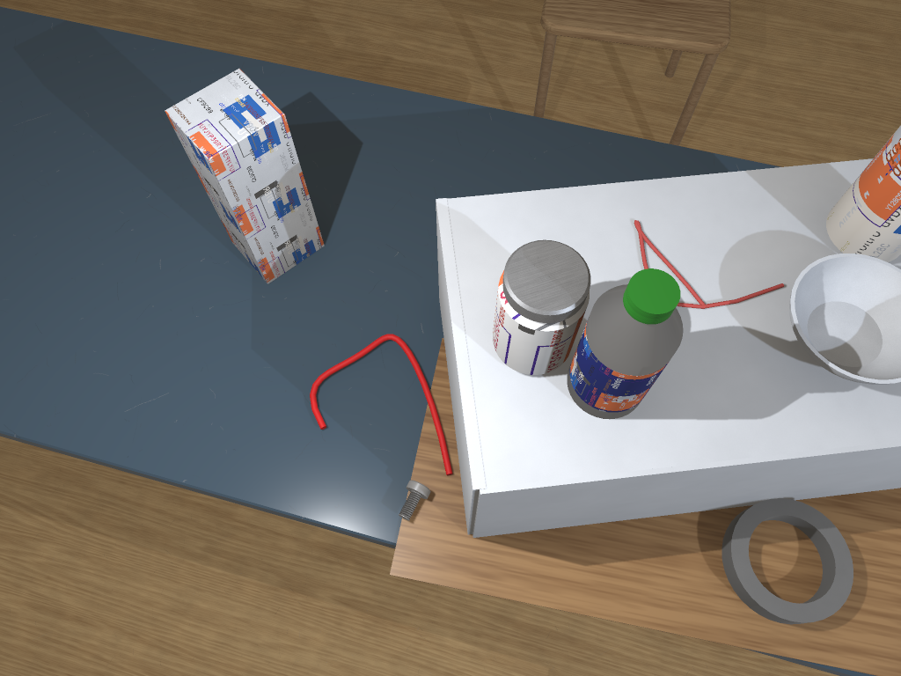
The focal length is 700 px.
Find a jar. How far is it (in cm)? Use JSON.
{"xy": [540, 306], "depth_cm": 44.0}
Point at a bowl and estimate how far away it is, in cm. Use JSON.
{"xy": [850, 317], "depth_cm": 54.5}
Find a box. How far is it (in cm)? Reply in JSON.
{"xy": [249, 172], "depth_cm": 62.7}
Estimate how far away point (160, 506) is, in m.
1.603
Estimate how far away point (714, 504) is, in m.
0.638
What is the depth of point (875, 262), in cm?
53.3
